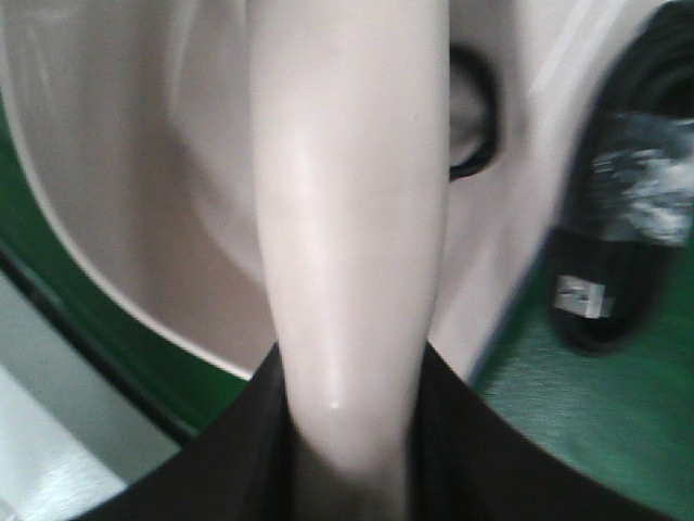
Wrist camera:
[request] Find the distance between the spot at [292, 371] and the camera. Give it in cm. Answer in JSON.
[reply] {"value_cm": 9.1}
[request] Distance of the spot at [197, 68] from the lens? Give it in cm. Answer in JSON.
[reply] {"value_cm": 20.1}
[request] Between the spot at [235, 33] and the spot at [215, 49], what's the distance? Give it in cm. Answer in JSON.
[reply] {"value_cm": 1.0}
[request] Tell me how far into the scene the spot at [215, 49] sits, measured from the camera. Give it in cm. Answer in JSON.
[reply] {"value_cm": 20.1}
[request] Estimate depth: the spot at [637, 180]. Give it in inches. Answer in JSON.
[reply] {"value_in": 6.7}
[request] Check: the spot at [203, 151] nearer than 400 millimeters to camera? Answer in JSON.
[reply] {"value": true}
